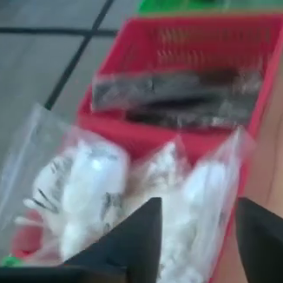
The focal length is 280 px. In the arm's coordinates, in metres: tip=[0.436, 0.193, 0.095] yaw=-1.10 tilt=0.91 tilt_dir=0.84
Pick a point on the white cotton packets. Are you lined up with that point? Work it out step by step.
White cotton packets: pixel (85, 186)
Going straight down, the gripper lands at: (256, 250)
Error right in the image ≈ -0.080 m
Error up in the image ≈ 0.030 m
Image right, in the arm's axes = (cos(yaw), sin(yaw)) = (cos(-1.10), sin(-1.10)) = (0.454, -0.891)
Image up, in the arm's axes = (-sin(yaw), cos(yaw)) = (0.891, 0.454)
Move = error right × image right + error up × image up = -0.080 × (0.454, -0.891) + 0.030 × (0.891, 0.454) = (-0.010, 0.085) m
New position = tip + move = (0.436, 0.193) + (-0.010, 0.085) = (0.426, 0.278) m
Distance to move = √((-0.010)² + 0.085²) = 0.086 m
Lined up (within 0.02 m)? 0.086 ≥ 0.02, so no
